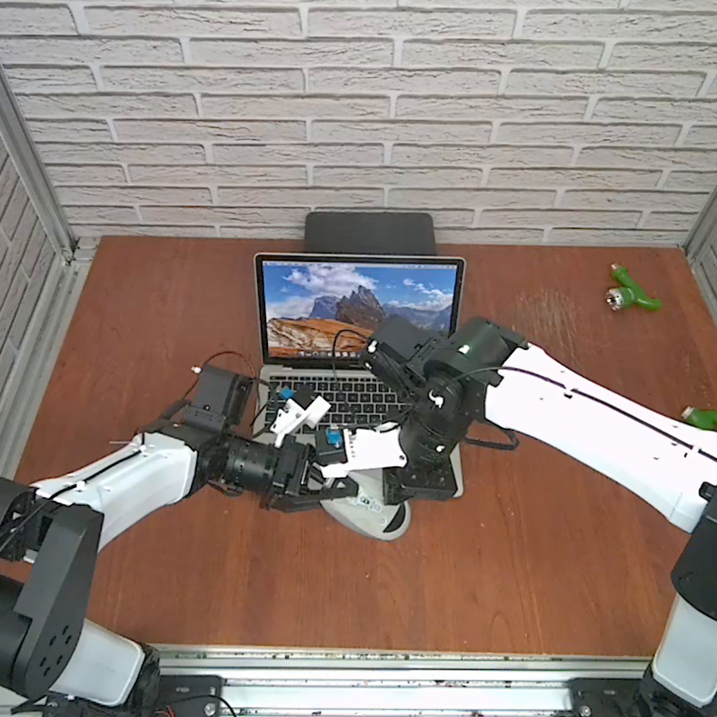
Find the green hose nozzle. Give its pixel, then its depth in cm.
(628, 293), 112.8 cm
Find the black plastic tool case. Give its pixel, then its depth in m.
(324, 233), 1.188 m
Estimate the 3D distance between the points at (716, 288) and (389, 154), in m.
0.653
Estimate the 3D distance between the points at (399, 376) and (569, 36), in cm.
62.8
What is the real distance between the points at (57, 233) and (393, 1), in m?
0.732
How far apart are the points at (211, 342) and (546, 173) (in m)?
0.646
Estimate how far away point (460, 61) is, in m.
0.987
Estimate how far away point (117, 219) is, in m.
1.228
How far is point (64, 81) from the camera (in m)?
1.013
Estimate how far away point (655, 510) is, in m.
0.502
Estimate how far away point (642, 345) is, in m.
1.101
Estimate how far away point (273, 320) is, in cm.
100.0
